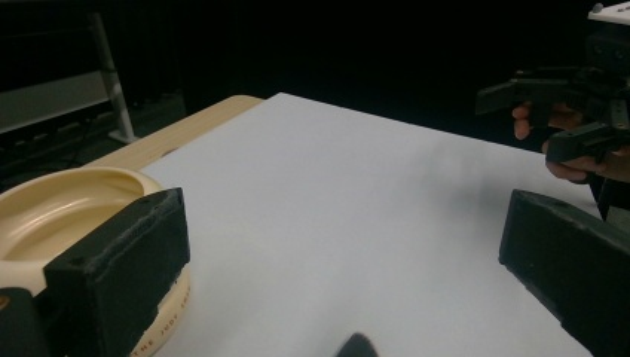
Q: How far away does the point near (x=60, y=216) sit from the point where this was shot? No need to be exact. Spell it out.
A: Eight inches
Q: how far apart the point near (x=60, y=216) and pixel (x=55, y=289)
No need to be exact. Spell it out.
A: Eight inches
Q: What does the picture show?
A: A white tabletop seen between dark gripper fingers, with a cream-coloured round bowl on the left and a hand by another dark gripper on the right.
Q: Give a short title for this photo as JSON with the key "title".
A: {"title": "Gripper View Over a White Tabletop"}
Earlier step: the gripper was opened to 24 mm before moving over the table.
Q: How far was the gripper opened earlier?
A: 24 mm
Q: What's the z-distance of pixel (x=55, y=289) from the camera? No need to be exact. Spell it out.
A: Two inches
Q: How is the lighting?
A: It is dim, with a very dark background behind the paler table.
Q: So is pixel (x=92, y=87) further from the camera than 150 inches, would you say?
A: No
